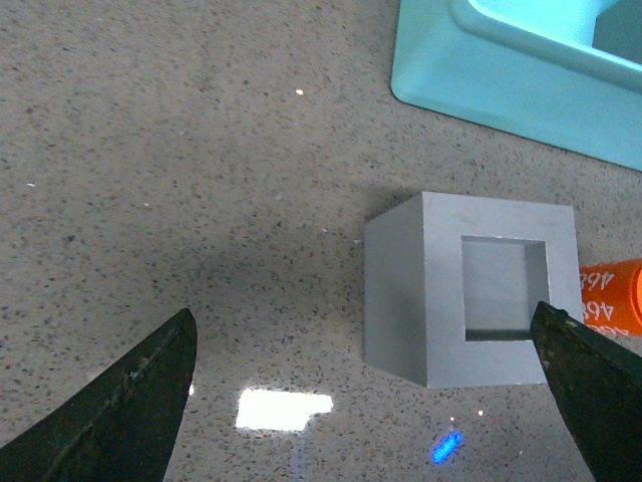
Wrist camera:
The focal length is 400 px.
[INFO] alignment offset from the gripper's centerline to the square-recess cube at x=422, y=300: right: 4 cm; down: 5 cm
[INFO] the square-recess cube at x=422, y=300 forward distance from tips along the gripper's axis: 7 cm
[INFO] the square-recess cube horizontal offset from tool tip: right: 4 cm
